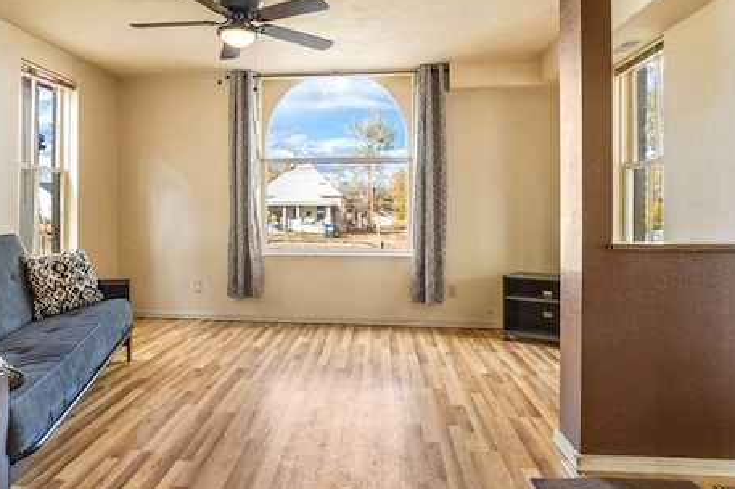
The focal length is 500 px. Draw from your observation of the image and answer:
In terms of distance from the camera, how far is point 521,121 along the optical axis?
4.96 m

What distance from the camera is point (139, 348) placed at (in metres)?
4.03

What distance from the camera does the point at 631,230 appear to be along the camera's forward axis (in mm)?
4319

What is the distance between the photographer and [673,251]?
230cm

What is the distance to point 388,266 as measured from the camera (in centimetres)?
509

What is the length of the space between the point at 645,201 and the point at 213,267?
393cm

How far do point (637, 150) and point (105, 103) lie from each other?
15.9 ft

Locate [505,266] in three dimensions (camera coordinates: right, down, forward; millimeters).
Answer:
(1333, 195, 5097)

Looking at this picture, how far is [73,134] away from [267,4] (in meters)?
2.37

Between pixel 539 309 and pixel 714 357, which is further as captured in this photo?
pixel 539 309

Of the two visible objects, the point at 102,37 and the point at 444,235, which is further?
the point at 444,235

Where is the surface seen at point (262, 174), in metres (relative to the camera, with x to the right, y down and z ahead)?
(-1.12, -0.75, 5.15)

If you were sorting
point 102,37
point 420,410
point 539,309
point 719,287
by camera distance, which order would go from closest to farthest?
point 719,287 < point 420,410 < point 102,37 < point 539,309

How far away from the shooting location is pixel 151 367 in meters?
3.54

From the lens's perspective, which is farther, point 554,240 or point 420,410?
point 554,240

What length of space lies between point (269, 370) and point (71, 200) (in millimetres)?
2479

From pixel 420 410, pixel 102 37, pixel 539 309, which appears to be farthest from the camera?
pixel 539 309

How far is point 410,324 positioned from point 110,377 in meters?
2.81

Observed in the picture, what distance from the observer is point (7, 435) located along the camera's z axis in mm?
1648

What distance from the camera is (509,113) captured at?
16.3 feet

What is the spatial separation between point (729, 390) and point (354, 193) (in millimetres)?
3458

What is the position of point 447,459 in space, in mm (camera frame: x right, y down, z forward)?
(355, 976, 2426)

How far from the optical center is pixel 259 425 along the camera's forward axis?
2.69 m
